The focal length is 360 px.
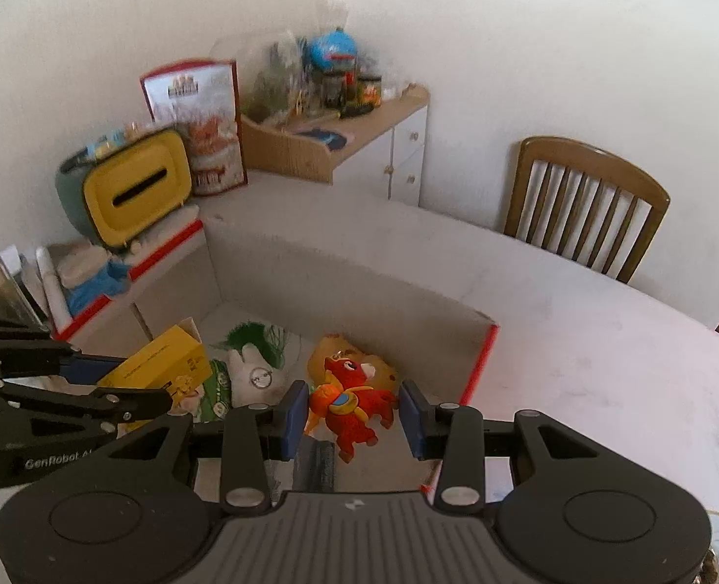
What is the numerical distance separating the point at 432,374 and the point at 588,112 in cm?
93.4

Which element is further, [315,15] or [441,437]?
[315,15]

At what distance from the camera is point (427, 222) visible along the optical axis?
0.501 m

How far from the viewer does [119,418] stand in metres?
0.140

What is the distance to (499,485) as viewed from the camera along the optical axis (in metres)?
0.243

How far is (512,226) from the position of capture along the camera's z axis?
0.978 metres

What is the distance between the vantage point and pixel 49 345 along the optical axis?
0.146m

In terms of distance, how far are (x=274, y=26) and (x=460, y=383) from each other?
93.7 centimetres

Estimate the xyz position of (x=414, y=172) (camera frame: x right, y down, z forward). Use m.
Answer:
(0.162, -0.352, 1.036)

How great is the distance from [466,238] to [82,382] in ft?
1.482

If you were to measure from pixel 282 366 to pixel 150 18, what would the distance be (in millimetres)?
669

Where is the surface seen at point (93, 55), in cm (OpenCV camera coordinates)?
(-44.3, -40.4, 39.5)

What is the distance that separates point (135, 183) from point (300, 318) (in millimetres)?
321

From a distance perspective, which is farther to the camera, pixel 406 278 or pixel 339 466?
pixel 406 278

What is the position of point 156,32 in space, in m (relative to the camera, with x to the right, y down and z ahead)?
(-0.378, -0.494, 0.482)

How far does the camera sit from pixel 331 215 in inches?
20.18

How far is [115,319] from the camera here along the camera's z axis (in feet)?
0.835

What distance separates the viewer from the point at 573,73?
28.51 inches

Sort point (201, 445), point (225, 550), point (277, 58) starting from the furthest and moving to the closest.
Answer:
point (277, 58), point (201, 445), point (225, 550)

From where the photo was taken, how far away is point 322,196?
55.2 cm

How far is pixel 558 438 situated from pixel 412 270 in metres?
0.357

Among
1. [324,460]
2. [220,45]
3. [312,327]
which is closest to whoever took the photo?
[324,460]

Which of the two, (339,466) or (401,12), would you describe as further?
(401,12)
